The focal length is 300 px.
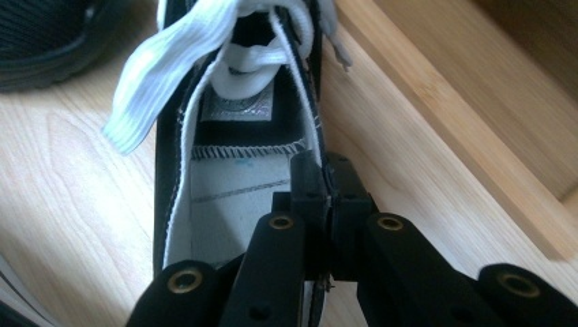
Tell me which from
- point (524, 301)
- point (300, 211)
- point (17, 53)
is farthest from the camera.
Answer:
point (17, 53)

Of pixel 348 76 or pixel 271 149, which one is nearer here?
pixel 271 149

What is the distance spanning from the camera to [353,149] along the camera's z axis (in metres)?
0.166

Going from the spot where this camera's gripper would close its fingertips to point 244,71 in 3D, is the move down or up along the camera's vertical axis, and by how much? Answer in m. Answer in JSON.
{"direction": "up", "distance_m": 0.043}

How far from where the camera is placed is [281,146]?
0.503 feet

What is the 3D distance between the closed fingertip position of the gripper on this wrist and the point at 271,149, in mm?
46

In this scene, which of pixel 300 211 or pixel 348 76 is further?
pixel 348 76

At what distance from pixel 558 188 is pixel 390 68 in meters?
0.112

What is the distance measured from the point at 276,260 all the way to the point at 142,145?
13.0cm

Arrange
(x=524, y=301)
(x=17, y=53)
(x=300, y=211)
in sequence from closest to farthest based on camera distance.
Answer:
(x=524, y=301)
(x=300, y=211)
(x=17, y=53)

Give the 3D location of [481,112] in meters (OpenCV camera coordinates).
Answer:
(0.112, -0.029, 0.170)

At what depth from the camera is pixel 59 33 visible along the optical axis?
145mm

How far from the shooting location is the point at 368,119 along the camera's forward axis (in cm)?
17.1

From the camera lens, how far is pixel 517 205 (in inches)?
6.02

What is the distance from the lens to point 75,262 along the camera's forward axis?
0.476 feet

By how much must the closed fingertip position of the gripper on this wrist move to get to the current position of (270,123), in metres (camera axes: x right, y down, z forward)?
(-0.018, -0.027, 0.043)

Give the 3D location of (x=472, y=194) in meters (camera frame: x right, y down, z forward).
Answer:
(0.101, 0.017, 0.163)

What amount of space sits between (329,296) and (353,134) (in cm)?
8.7

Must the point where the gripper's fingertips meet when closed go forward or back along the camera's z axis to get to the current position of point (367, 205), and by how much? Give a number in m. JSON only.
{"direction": "back", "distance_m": 0.034}

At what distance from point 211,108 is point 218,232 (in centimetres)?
6.2

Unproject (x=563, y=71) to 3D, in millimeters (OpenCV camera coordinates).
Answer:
(167, -56, 179)

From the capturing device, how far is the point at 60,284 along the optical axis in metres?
0.142

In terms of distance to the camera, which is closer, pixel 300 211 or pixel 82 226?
pixel 300 211

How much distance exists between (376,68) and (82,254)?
190mm

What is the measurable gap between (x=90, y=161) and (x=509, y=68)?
24.7cm

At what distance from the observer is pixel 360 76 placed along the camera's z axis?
0.177 m

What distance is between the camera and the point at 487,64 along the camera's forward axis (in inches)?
7.02
